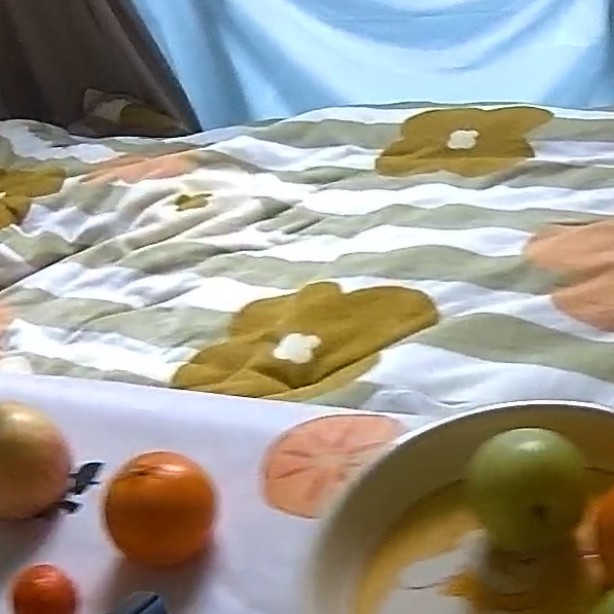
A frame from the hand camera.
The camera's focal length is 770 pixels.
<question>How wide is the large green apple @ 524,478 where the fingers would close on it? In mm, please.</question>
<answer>about 52 millimetres</answer>
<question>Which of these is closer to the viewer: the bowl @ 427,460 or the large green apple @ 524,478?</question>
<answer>the large green apple</answer>
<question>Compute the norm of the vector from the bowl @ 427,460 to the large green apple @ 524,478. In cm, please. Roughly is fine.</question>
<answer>about 7 centimetres</answer>
